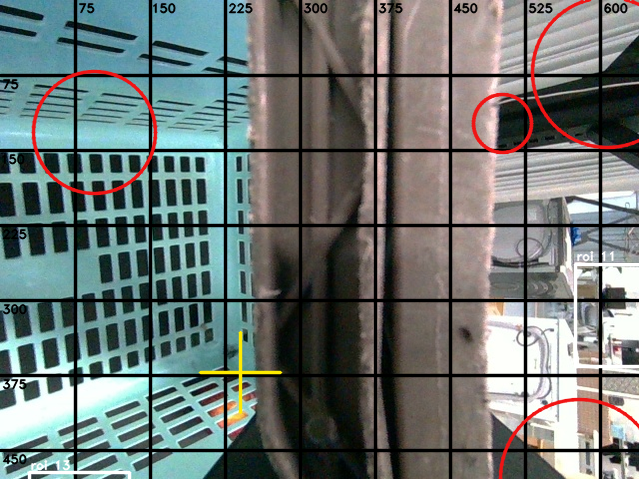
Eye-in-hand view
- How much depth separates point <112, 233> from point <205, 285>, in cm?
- About 7 cm
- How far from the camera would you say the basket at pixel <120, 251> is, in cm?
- About 28 cm
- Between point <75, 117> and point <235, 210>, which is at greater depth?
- Point <235, 210>
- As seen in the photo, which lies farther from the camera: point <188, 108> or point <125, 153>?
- Point <125, 153>
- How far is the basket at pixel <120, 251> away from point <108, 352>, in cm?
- About 7 cm
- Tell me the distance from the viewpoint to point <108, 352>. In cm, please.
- About 27 cm
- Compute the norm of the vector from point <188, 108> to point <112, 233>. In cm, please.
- About 11 cm
